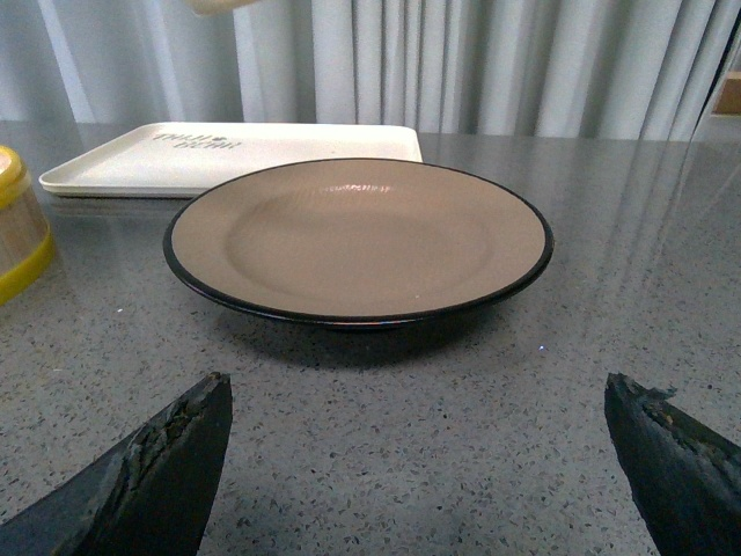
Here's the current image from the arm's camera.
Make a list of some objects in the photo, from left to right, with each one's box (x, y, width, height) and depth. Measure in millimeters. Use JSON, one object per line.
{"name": "yellow and tan cup", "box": [0, 145, 54, 160], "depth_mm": 307}
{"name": "white tray", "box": [39, 123, 382, 74], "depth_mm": 550}
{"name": "brown plate", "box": [164, 159, 389, 169], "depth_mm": 320}

